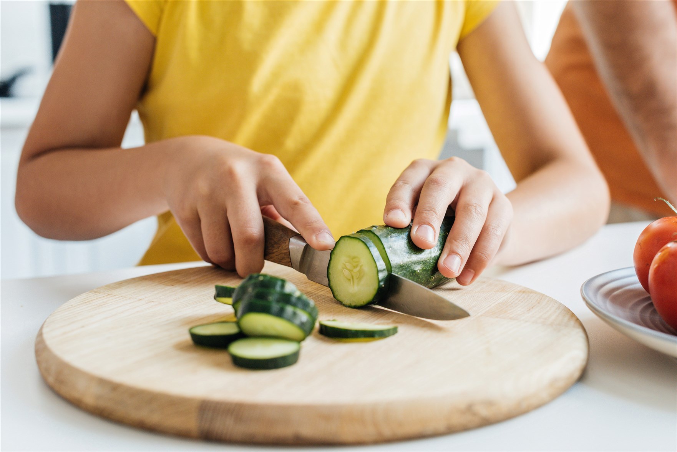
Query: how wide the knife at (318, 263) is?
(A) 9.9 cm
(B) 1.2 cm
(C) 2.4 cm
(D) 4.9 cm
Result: (C) 2.4 cm
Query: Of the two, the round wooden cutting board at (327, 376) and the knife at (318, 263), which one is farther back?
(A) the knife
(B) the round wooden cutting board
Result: (A) the knife
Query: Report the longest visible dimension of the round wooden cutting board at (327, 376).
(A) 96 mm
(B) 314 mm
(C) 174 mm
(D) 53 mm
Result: (B) 314 mm
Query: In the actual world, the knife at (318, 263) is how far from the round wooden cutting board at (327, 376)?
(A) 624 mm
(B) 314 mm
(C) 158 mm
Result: (C) 158 mm
